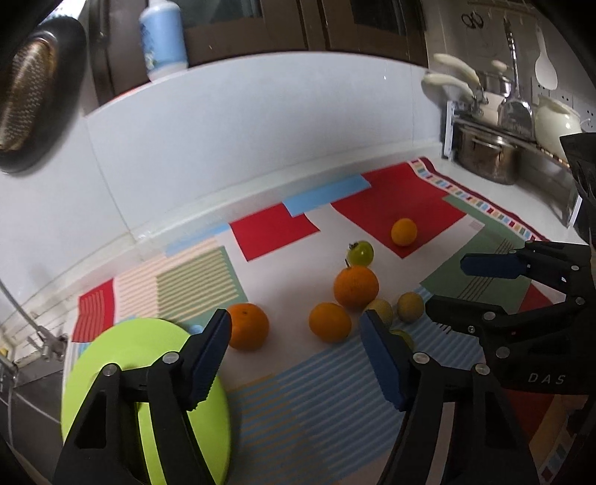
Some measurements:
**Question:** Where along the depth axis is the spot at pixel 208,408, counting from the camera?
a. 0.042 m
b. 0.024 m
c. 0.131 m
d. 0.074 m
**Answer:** c. 0.131 m

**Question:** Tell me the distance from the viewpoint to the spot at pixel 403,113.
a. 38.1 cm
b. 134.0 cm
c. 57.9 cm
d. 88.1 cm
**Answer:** a. 38.1 cm

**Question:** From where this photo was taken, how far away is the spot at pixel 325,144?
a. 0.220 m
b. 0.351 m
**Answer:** b. 0.351 m

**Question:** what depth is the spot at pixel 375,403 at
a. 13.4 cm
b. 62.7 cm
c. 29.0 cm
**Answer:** a. 13.4 cm

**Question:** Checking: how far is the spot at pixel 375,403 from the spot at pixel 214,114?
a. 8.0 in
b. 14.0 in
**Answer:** b. 14.0 in

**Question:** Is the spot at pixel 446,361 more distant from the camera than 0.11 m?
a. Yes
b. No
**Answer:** a. Yes

